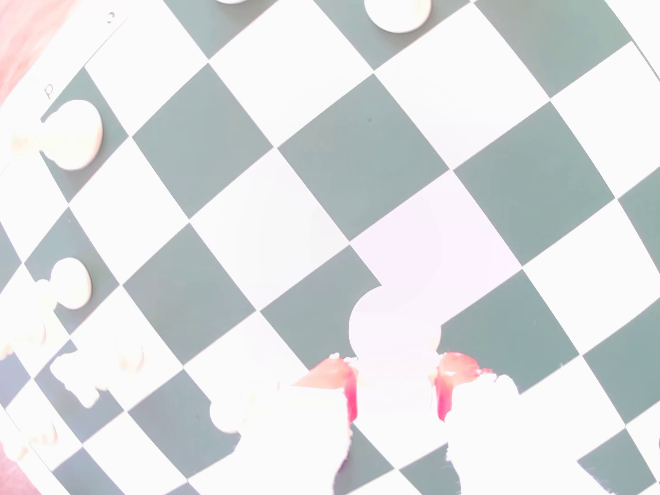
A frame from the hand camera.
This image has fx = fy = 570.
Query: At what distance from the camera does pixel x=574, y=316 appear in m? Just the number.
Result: 0.164
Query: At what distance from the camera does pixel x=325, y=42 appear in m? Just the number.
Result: 0.159
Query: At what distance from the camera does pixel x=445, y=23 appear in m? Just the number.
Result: 0.152
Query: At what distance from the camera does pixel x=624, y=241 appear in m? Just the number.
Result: 0.156
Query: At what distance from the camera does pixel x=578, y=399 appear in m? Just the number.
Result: 0.168
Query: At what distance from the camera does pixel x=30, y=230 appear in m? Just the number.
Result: 0.190
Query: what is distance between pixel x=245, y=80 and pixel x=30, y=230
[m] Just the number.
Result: 0.105
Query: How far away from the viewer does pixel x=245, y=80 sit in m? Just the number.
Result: 0.166
